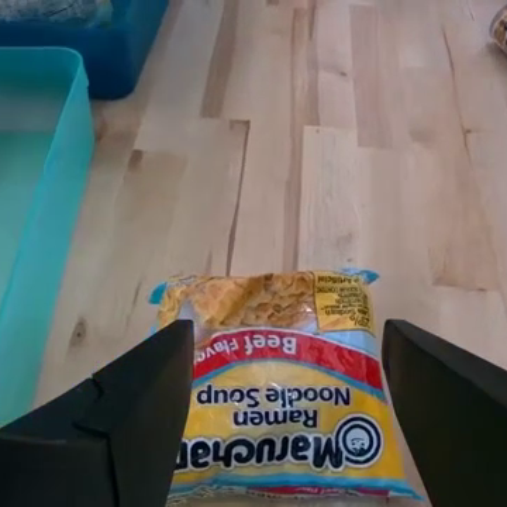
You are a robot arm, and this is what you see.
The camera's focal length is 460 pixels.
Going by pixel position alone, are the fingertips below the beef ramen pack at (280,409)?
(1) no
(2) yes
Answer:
(1)
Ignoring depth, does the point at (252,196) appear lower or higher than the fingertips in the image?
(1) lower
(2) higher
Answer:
(2)
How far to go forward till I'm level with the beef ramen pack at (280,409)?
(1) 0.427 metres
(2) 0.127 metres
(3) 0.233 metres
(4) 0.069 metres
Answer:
(4)
